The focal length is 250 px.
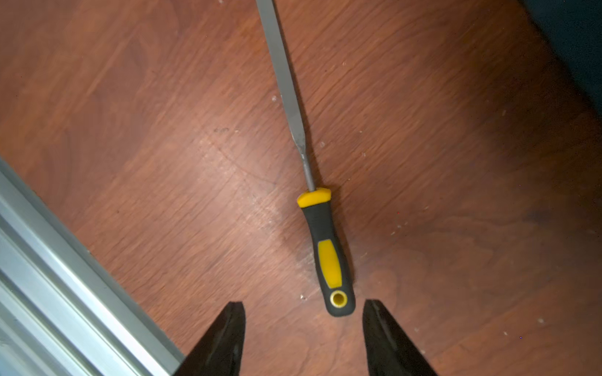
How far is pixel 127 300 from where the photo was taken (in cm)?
16.0

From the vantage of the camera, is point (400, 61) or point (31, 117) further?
point (31, 117)

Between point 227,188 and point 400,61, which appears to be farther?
point 227,188

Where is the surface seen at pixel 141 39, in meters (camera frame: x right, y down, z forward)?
(-0.079, -0.068, 0.121)

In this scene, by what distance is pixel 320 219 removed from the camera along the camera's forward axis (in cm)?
12.4

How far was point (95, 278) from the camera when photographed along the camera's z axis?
0.521 ft

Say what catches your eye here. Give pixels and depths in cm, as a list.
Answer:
- file (323, 242): 12.6 cm

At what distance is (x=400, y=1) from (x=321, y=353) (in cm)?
17.5

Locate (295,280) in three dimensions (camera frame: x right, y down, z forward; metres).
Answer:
(-0.003, 0.048, 0.139)

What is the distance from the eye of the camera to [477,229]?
0.121m

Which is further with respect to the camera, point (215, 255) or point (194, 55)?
point (215, 255)

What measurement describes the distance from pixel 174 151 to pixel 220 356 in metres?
0.097

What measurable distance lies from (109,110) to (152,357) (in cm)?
14.4

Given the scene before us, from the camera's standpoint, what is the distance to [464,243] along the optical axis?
0.405ft

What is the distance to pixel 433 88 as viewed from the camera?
0.360ft

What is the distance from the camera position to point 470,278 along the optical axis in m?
0.127

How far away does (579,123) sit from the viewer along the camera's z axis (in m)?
0.105

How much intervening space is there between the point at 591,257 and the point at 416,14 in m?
0.139
